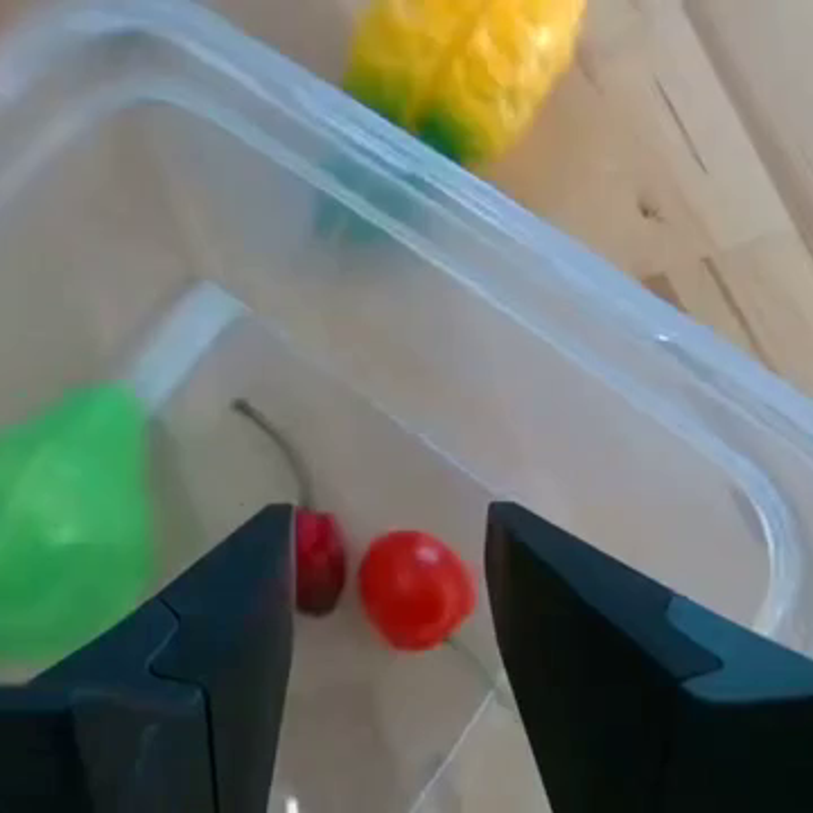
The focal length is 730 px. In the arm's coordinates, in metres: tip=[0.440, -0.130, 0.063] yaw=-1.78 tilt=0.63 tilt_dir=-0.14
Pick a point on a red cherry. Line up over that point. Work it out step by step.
Red cherry: at (418, 590)
Where the gripper would land: (384, 559)
Gap right in the image ~ 0.008 m
Gap up in the image ~ -0.007 m
Image right, in the arm's axes = (cos(yaw), sin(yaw)) = (cos(-1.78), sin(-1.78)) = (-0.208, -0.978)
Image up, in the arm's axes = (-sin(yaw), cos(yaw)) = (0.978, -0.208)
Move = gap right * image right + gap up * image up = 0.008 * (-0.208, -0.978) + (-0.007) * (0.978, -0.208) = (-0.009, -0.006) m
New position = tip + move = (0.440, -0.130) + (-0.009, -0.006) = (0.431, -0.136) m
Distance to move = sqrt((-0.009)**2 + (-0.006)**2) = 0.011 m
Lined up before the move (within 0.02 m)? 0.011 < 0.02, so yes
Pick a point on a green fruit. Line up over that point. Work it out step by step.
Green fruit: at (16, 565)
Where the gripper would land: (384, 559)
Gap right in the image ~ -0.070 m
Gap up in the image ~ -0.003 m
Image right, in the arm's axes = (cos(yaw), sin(yaw)) = (cos(-1.78), sin(-1.78)) = (-0.208, -0.978)
Image up, in the arm's axes = (-sin(yaw), cos(yaw)) = (0.978, -0.208)
Move = gap right * image right + gap up * image up = -0.070 * (-0.208, -0.978) + (-0.003) * (0.978, -0.208) = (0.012, 0.069) m
New position = tip + move = (0.440, -0.130) + (0.012, 0.069) = (0.452, -0.061) m
Distance to move = sqrt(0.012**2 + 0.069**2) = 0.070 m
Lined up before the move (within 0.02 m)? 0.070 >= 0.02, so no
